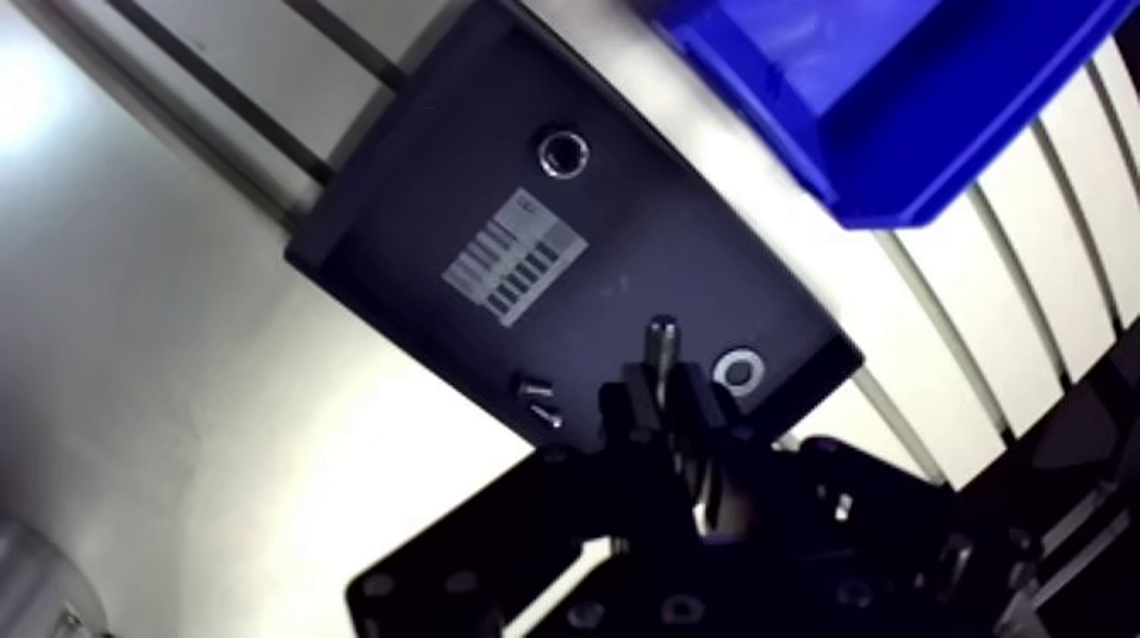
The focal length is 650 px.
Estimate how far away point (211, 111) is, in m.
0.240
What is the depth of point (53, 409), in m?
0.296
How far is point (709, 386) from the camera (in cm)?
16.1
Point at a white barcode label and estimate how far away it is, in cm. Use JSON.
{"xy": [525, 248], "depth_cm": 25.9}
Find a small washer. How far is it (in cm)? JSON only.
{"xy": [738, 360], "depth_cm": 27.8}
